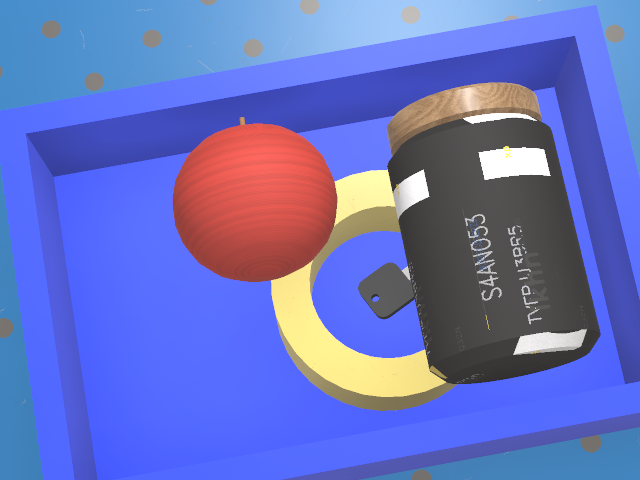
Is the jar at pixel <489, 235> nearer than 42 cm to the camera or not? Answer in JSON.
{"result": false}

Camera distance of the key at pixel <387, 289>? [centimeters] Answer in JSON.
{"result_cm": 71.5}

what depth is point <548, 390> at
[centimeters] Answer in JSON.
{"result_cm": 75.1}

